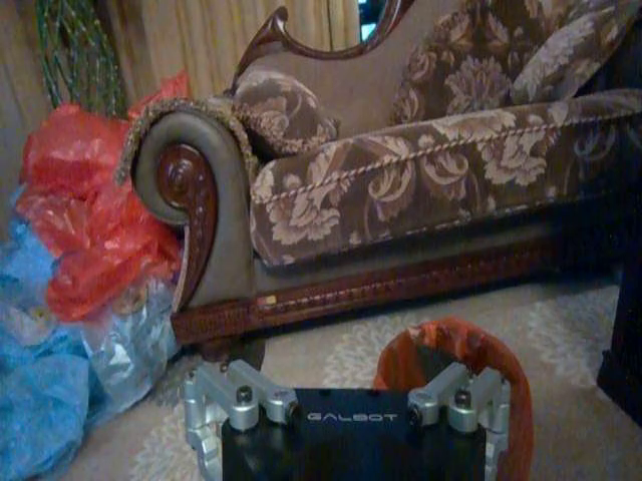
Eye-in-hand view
* **nearer the camera, point 606,189 or point 352,123:** point 606,189
* **distance point 606,189 to point 136,267:** 1.43 m
* **distance between point 606,178 and point 352,123:** 1.03 m
* **point 606,178 distance from viewpoint:** 0.95 m
* **point 136,267 distance to camera:** 1.01 m
* **point 226,131 distance from viewpoint:** 0.92 m
* **point 38,369 camera distance:** 0.87 m
